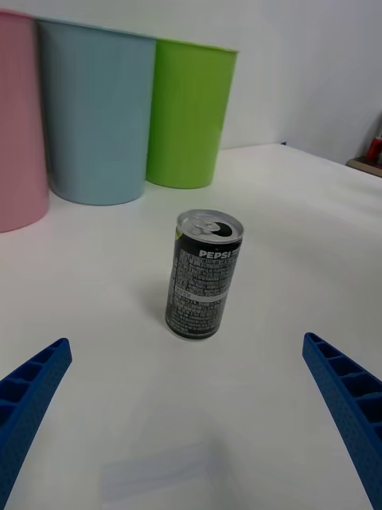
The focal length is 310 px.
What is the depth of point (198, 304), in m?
0.253
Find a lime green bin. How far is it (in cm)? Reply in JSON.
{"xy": [190, 96], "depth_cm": 48.5}
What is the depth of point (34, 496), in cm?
16.9
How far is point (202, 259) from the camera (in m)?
0.229
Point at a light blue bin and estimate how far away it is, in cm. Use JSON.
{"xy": [97, 100], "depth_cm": 39.3}
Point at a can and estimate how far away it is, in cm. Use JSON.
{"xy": [206, 253], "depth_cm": 22.6}
